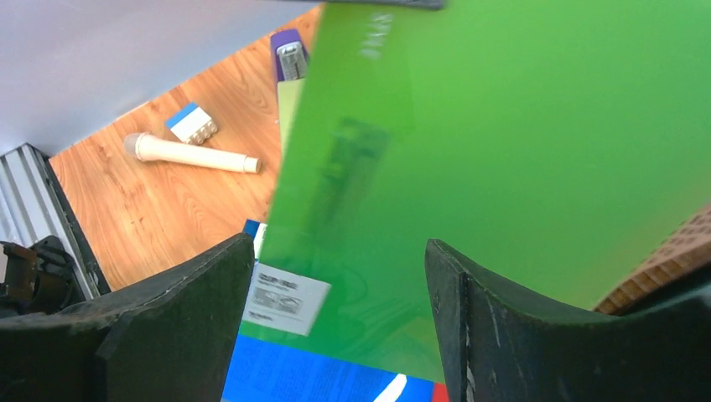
Distance from the fingertips to the green folder at 502,130: 10.5cm.
